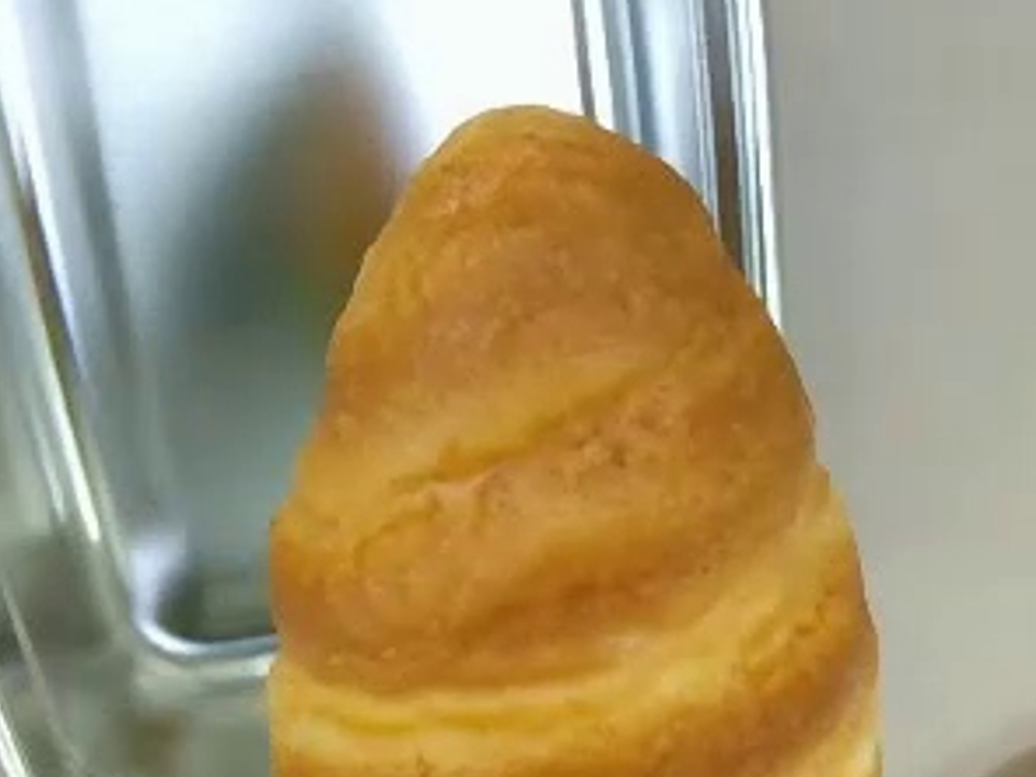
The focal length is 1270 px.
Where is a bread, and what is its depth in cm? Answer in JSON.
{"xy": [575, 680], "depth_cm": 9.6}
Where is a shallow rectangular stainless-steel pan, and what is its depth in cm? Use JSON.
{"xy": [148, 1], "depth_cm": 19.6}
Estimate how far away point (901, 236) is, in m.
0.236
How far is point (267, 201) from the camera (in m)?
0.213
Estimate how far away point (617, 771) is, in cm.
9.6
